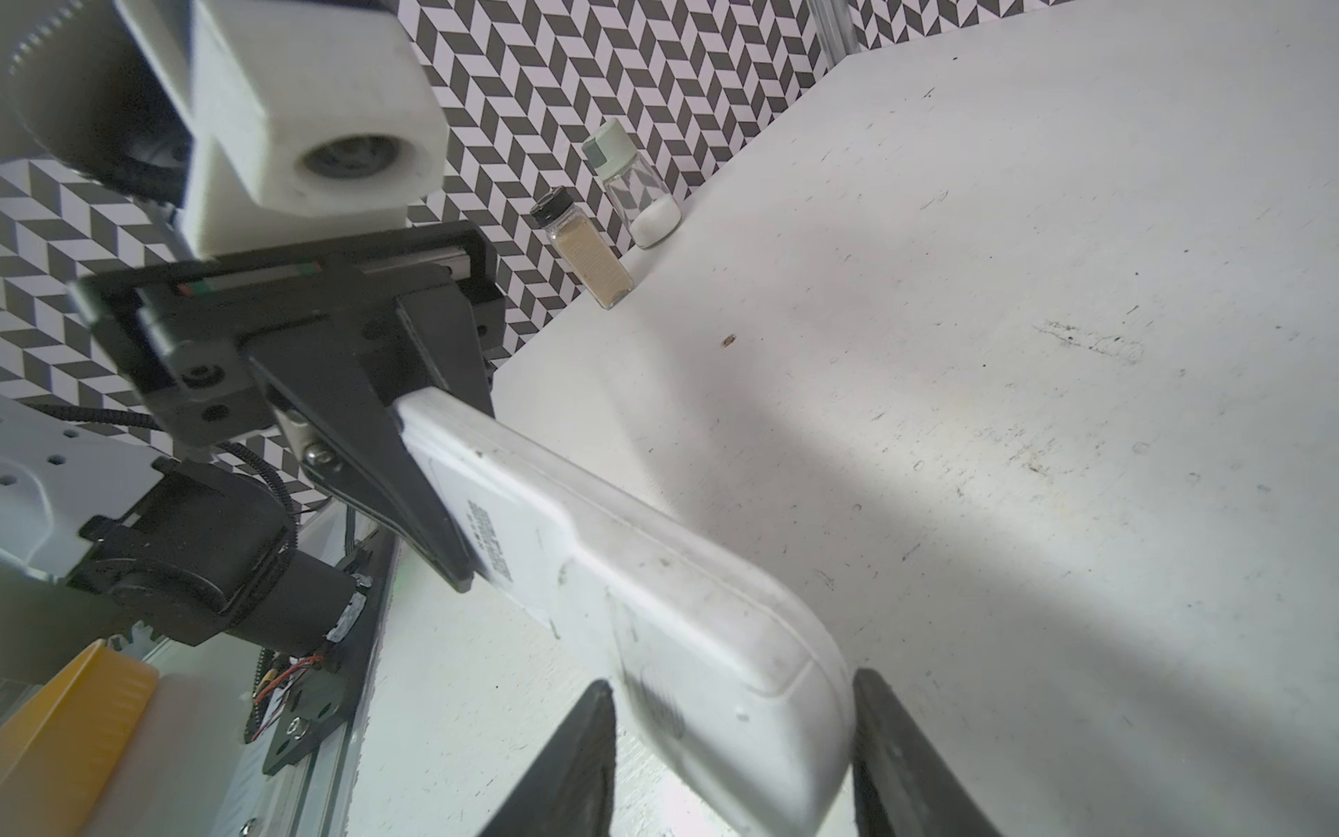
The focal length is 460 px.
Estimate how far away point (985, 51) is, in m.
0.407
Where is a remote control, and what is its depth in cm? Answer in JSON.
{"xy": [653, 580], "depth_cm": 7.8}
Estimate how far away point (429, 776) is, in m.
0.234
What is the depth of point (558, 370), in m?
0.474
